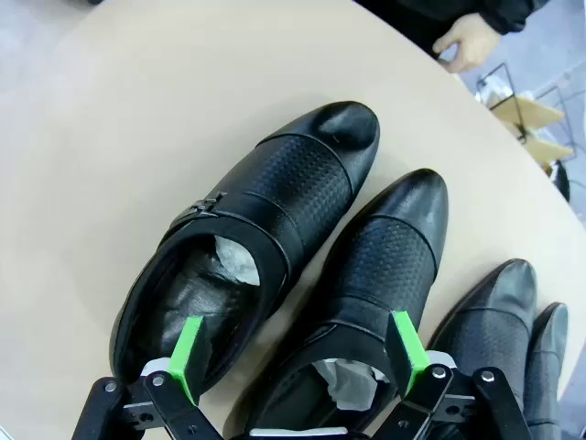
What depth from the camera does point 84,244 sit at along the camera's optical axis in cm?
23.5

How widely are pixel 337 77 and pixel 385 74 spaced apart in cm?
5.3

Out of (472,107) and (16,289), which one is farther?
(472,107)

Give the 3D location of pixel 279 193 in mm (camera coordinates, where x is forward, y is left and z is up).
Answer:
(202, 8, 20)

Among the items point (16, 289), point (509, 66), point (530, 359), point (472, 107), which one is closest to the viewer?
point (16, 289)

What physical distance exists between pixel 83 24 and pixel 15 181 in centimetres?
18.2

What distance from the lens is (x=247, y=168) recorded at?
0.218 m

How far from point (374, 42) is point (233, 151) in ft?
0.625

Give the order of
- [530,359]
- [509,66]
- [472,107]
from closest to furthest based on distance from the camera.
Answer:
[530,359]
[472,107]
[509,66]

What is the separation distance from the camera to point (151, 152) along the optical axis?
25.4 cm

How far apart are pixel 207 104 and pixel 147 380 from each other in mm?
238

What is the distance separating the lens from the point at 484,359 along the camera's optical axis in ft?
0.706

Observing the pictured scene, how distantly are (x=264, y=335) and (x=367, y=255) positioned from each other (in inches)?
3.98

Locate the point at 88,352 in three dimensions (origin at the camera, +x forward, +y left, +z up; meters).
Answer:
(0.222, 0.167, -0.103)

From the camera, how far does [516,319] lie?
9.45 inches

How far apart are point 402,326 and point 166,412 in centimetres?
8.8

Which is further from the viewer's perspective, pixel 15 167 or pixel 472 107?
pixel 472 107

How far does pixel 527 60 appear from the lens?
57.43 inches

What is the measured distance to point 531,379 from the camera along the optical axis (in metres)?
0.240

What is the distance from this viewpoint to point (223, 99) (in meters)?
0.271

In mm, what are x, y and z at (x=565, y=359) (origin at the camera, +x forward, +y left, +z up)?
(293, -344, -168)

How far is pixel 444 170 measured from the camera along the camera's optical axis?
0.295 metres

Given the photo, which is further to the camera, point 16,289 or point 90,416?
point 16,289
